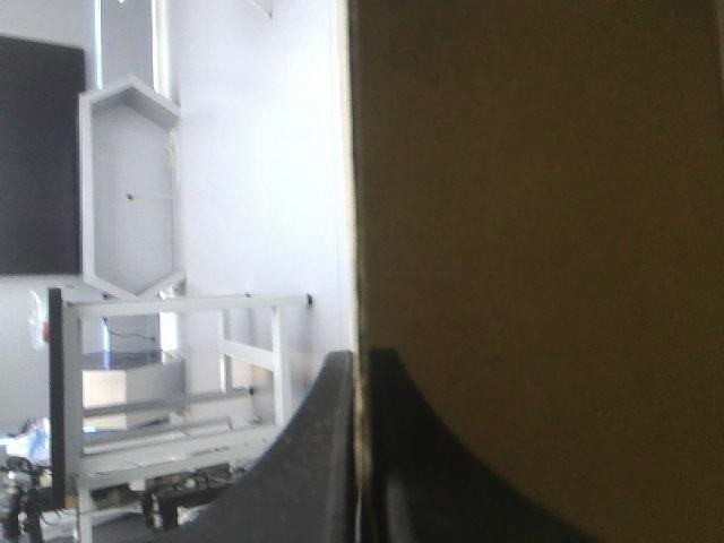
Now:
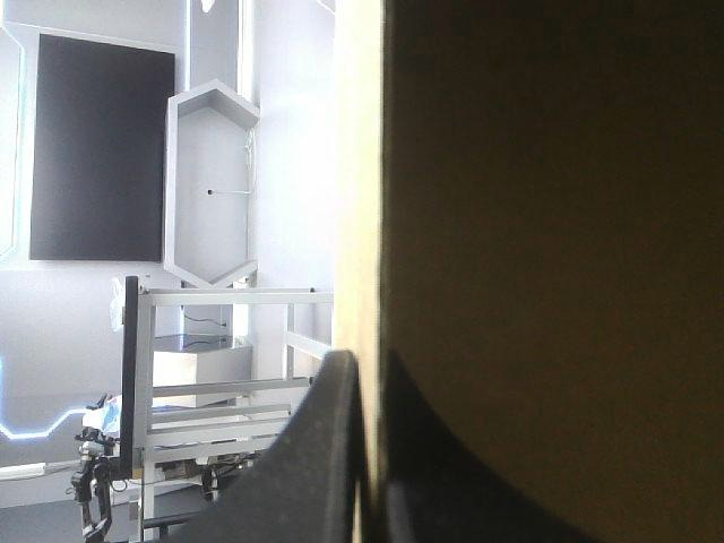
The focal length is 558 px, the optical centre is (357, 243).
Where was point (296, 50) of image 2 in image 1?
[218, 47]
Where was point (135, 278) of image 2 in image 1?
[58, 290]
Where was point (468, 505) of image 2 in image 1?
on the gripper
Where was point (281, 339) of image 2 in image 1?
[217, 349]
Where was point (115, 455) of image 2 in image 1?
[46, 485]
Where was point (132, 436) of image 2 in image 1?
[64, 462]
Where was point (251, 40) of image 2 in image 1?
[167, 37]
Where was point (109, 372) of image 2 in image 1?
[27, 395]
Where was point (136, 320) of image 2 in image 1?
[62, 335]
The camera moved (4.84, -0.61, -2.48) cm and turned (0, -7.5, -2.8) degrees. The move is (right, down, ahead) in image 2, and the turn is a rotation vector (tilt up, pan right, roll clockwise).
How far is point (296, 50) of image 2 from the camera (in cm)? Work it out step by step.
In image 1: (218, 47)
Lens distortion: small
Corrected for the turn = (218, 47) rotated by (0, 7.5, 2.8) degrees = (303, 47)
Parallax in x = 303 − 296 = 7 px, too small to triangulate
Depth by eye ≈ 385.9 cm
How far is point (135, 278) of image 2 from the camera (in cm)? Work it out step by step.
In image 1: (58, 290)
Lens distortion: small
Corrected for the turn = (58, 290) rotated by (0, 7.5, 2.8) degrees = (145, 275)
Parallax in x = 145 − 135 = 10 px
Pixels from centre = 145 − 357 = -212 px
Depth = (focal length × move right − pixels from centre × move ahead) / parallax = (558 × 4.84 − (-212) × (-2.48)) / 10 = (2700.72 − 525.76) / 10 = 2174.96 / 10 = 217.5 cm
